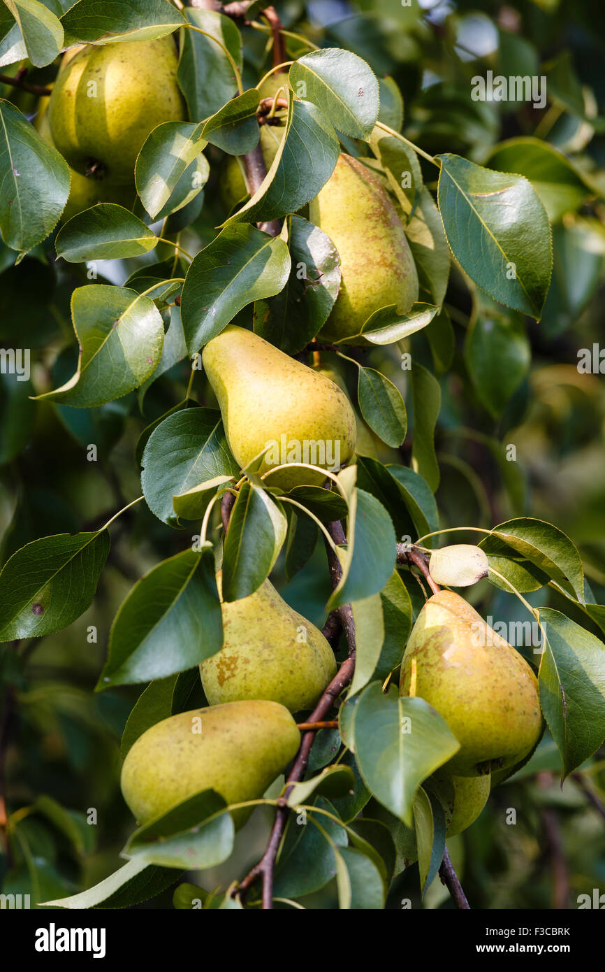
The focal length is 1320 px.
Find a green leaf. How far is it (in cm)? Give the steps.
Position in the image: (497, 231)
Edges: (447, 154), (540, 313)
Apparent size = sqrt((540 - 447)^2 + (313 - 154)^2) = 184 px
Real size ≈ 9.5 cm
Distance from the camera = focal length * real size / apparent size = 1320 * 9.5 / 184 = 68.2 cm
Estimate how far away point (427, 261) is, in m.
0.769
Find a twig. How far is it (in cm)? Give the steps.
Position in the image: (306, 740)
Edges: (263, 909), (341, 524)
Apparent size = sqrt((341 - 263)^2 + (909 - 524)^2) = 393 px
Real size ≈ 17.6 cm
Distance from the camera = focal length * real size / apparent size = 1320 * 17.6 / 393 = 59.1 cm
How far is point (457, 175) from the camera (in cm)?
70.5
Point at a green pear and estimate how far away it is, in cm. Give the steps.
Position in the image: (472, 684)
Edges: (427, 601), (513, 764)
Apparent size = sqrt((513 - 427)^2 + (764 - 601)^2) = 184 px
Real size ≈ 8.2 cm
Distance from the camera = focal length * real size / apparent size = 1320 * 8.2 / 184 = 58.8 cm
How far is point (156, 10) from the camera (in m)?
0.712
